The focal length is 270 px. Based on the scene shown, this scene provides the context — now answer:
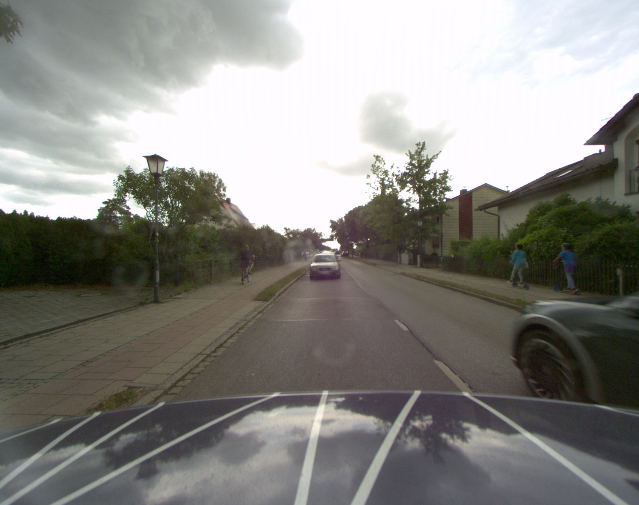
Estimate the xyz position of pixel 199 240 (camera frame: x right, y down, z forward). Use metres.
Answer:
(-6.35, -0.65, 14.64)

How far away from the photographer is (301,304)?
8818 millimetres

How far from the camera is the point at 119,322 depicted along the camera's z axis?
21.3 feet

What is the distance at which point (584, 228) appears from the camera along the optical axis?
33.5ft

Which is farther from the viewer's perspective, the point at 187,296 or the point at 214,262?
the point at 214,262

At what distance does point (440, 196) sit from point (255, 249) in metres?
18.8

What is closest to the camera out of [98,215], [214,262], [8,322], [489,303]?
[8,322]

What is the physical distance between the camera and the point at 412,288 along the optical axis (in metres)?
11.7

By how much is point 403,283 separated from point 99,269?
13.2m

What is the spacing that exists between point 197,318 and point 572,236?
1319cm

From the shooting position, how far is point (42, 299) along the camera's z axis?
28.0ft

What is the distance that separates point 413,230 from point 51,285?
27.3 meters

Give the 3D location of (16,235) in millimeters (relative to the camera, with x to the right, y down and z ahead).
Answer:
(-11212, -643, 10424)

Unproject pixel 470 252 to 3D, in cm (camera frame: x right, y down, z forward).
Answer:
(838, 2, 1489)

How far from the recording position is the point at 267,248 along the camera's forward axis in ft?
80.1

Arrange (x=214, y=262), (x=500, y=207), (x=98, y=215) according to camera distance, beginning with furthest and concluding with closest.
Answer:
1. (x=98, y=215)
2. (x=500, y=207)
3. (x=214, y=262)

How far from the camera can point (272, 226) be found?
28158mm

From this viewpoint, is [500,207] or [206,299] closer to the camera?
[206,299]

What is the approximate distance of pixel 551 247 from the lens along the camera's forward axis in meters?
9.70

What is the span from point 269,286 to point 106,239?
6691 millimetres

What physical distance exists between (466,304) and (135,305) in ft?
32.3

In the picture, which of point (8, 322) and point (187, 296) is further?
point (187, 296)

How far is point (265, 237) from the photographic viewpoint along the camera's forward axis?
22.8m
